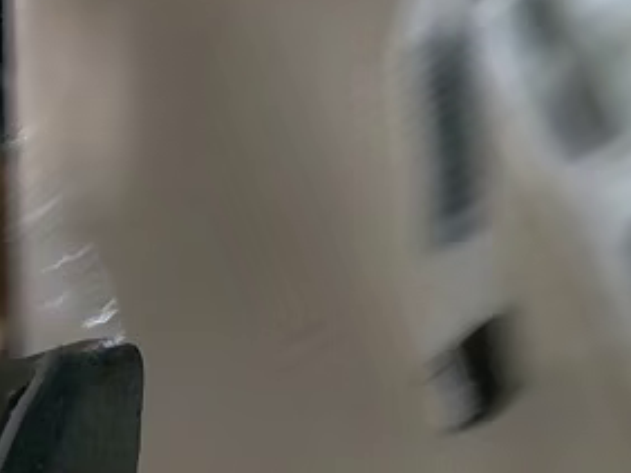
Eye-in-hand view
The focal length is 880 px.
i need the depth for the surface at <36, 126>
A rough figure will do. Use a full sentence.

From the look of it, the surface at <36, 126> is 30 cm from the camera.

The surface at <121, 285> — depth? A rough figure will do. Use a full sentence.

From the viewpoint of this photo, the surface at <121, 285> is 24 cm away.

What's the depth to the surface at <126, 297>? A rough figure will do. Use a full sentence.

In this image, the depth of the surface at <126, 297> is roughly 23 cm.

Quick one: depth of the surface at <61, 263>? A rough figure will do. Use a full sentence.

The surface at <61, 263> appears at a camera distance of 25 cm.

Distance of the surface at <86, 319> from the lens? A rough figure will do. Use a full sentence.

The surface at <86, 319> appears at a camera distance of 23 cm.

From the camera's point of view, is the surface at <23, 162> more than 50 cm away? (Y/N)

N

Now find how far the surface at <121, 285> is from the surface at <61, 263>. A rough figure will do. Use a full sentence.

Going straight from the surface at <61, 263> to the surface at <121, 285> covers 3 cm.

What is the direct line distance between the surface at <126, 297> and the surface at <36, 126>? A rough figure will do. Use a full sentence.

The distance of the surface at <126, 297> from the surface at <36, 126> is about 10 cm.

